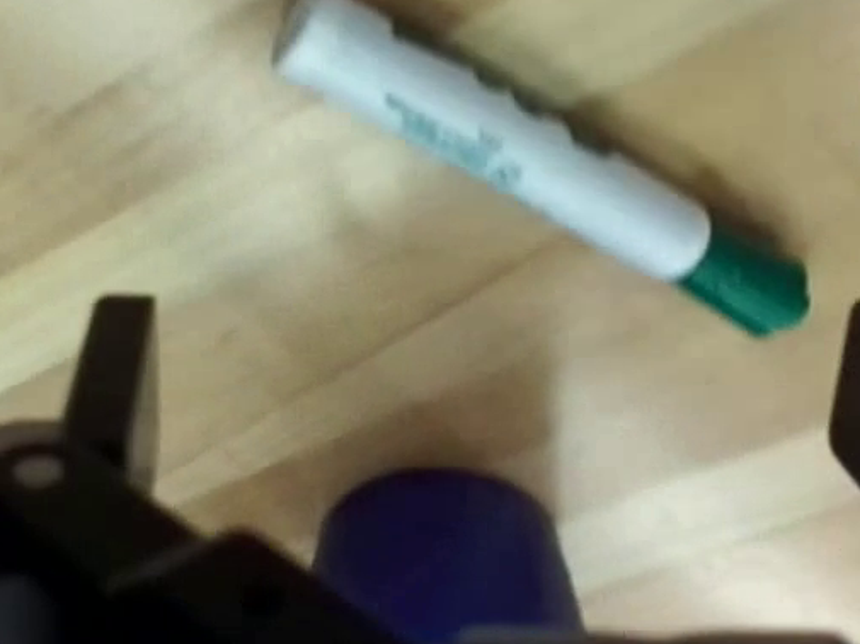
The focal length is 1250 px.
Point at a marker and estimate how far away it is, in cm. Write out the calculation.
Location: (540, 166)
Endpoints: (524, 203), (567, 125)
Span in the image = √((567 - 524)² + (203 - 125)²) = 89 px
Physical span ≈ 1.7 cm
Distance = focal length × physical span / span in the image = 1250 × 1.7 / 89 = 23.9 cm
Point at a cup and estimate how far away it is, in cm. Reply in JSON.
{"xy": [443, 557], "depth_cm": 27.9}
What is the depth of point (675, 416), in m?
0.292
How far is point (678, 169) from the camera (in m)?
0.255
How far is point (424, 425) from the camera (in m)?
0.299
